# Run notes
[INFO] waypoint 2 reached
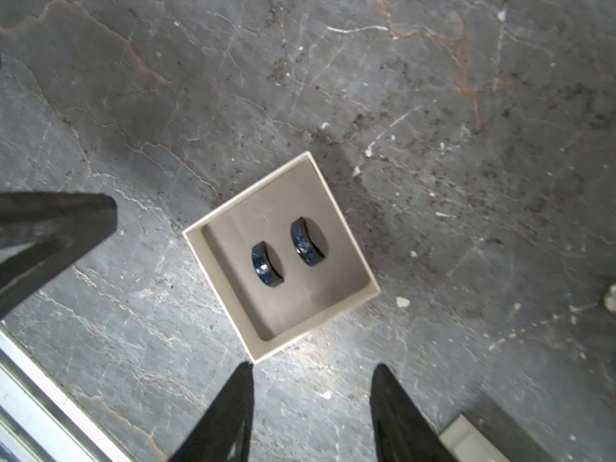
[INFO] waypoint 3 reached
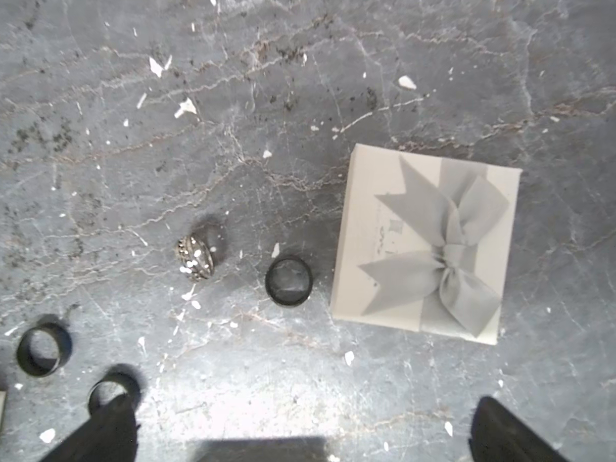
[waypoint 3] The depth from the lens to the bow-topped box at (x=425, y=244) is 152mm.
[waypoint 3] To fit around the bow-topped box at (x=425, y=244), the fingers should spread 76mm.
